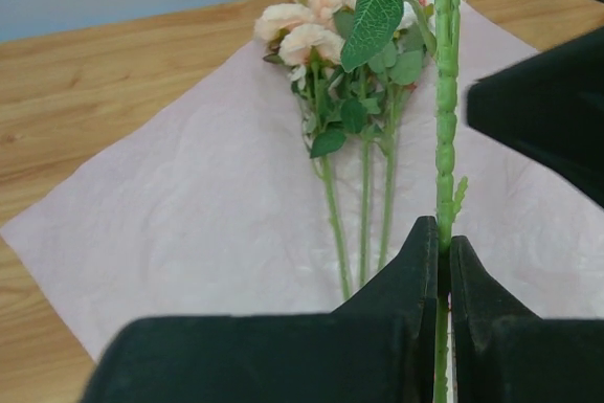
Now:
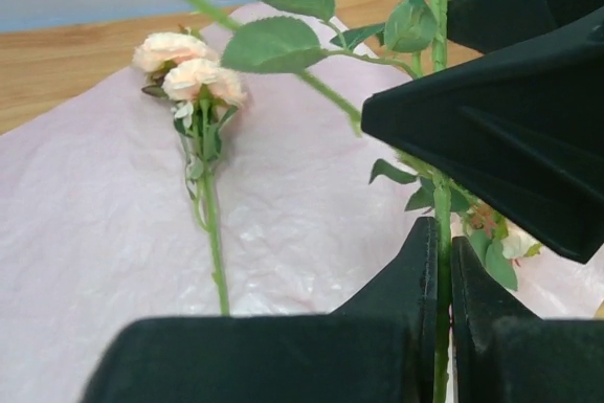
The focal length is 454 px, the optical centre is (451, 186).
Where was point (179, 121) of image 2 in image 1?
[294, 84]
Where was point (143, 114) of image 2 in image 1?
[266, 82]
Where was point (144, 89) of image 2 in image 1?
[265, 58]
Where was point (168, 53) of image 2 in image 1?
[282, 22]
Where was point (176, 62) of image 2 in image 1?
[289, 29]
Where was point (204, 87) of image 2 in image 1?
[313, 49]
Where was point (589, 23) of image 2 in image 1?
moved
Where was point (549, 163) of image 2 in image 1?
moved
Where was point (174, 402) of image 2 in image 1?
on the gripper
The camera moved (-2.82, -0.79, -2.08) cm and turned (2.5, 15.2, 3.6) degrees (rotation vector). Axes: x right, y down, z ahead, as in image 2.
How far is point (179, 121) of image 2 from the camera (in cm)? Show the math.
Same point in image 1: (294, 84)
Lens distortion: small
With the camera's turn undone = (294, 84) rotated by (-2.5, -15.2, -3.6) degrees = (137, 107)
Parallax in x = 137 - 179 = -42 px
Pixels from centre = 137 - 451 = -314 px
Depth = (focal length * move right - pixels from centre * move ahead) / parallax = (454 * (-2.82) - (-314) * (-2.08)) / (-42) = (-1280.28 - 653.12) / (-42) = -1933.4 / (-42) = 46.0 cm
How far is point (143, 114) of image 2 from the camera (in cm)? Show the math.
Same point in image 1: (266, 82)
Lens distortion: small
With the camera's turn undone = (266, 82) rotated by (-2.5, -15.2, -3.6) degrees = (100, 105)
Parallax in x = 100 - 143 = -43 px
Pixels from centre = 100 - 451 = -351 px
Depth = (focal length * move right - pixels from centre * move ahead) / parallax = (454 * (-2.82) - (-351) * (-2.08)) / (-43) = (-1280.28 - 730.08) / (-43) = -2010.36 / (-43) = 46.8 cm
